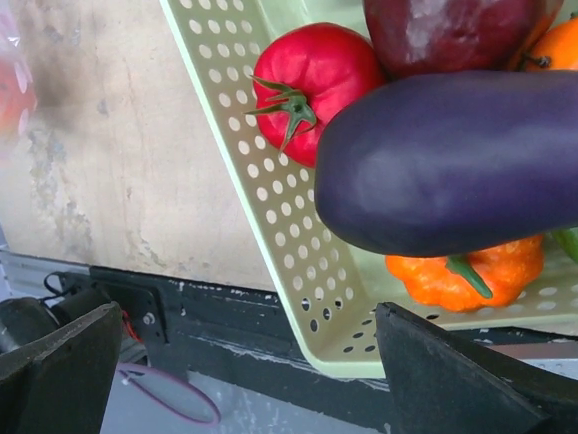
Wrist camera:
(1) Sweeping the purple eggplant away from the red tomato at (318, 69) means moving it which way in the image, right or left?
Solution: Right.
(2) If the camera panned left, would the purple eggplant's distance from the centre of the view grow?
Solution: Yes.
